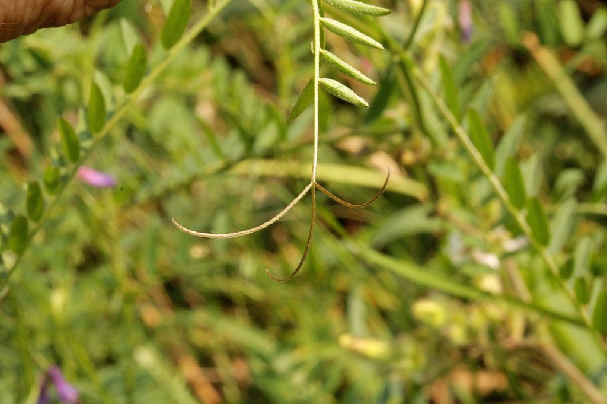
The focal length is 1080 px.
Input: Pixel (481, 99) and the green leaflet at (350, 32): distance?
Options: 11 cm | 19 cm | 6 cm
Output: 11 cm
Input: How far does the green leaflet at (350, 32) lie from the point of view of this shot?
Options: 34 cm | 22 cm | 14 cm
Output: 22 cm
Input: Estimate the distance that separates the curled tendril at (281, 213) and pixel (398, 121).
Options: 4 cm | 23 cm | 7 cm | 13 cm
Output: 13 cm
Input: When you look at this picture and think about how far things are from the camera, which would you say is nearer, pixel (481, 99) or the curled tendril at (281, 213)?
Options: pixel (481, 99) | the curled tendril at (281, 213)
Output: the curled tendril at (281, 213)
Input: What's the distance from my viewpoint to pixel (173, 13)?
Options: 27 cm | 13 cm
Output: 27 cm
